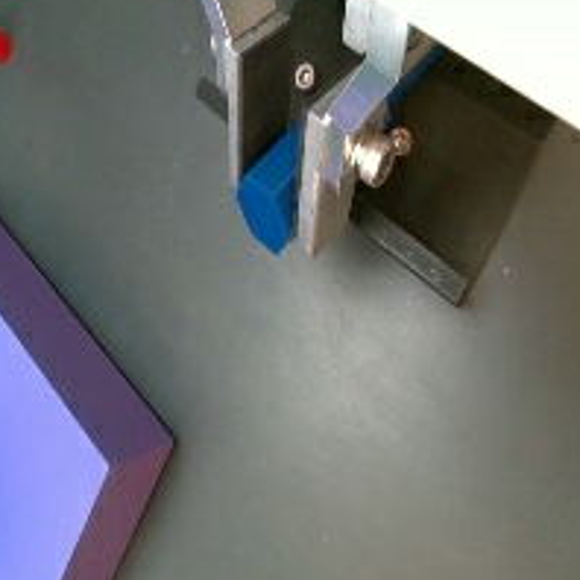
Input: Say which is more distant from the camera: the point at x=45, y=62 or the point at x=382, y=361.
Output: point at x=45, y=62
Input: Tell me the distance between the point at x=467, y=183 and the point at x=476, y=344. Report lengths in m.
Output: 0.050
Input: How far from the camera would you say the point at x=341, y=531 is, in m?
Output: 0.209
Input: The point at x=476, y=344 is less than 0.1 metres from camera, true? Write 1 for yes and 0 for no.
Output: 0
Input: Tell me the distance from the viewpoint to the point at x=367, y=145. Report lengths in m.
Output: 0.117
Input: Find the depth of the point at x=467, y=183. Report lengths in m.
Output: 0.191
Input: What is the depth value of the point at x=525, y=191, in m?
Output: 0.190
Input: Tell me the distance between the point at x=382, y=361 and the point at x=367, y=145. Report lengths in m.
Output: 0.105
